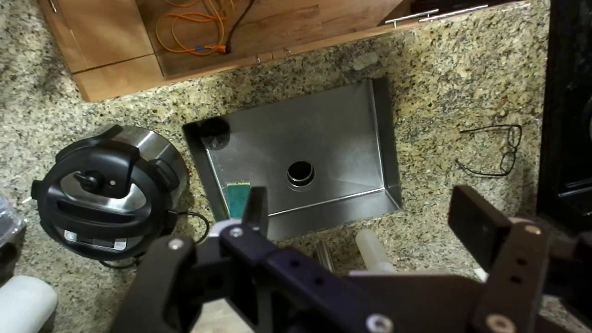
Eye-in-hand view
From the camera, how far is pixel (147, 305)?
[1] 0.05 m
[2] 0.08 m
[2] 0.08 m

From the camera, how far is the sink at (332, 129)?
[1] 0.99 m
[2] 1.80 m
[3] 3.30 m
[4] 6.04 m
[1] 0.99 m

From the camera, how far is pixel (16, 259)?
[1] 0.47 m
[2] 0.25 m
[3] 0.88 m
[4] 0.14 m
[3] 0.88 m

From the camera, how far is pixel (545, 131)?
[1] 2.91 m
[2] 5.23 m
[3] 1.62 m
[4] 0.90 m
[4] 0.90 m

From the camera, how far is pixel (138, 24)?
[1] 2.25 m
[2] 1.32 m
[2] 1.32 m

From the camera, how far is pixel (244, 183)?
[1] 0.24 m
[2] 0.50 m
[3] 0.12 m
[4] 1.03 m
[4] 1.03 m

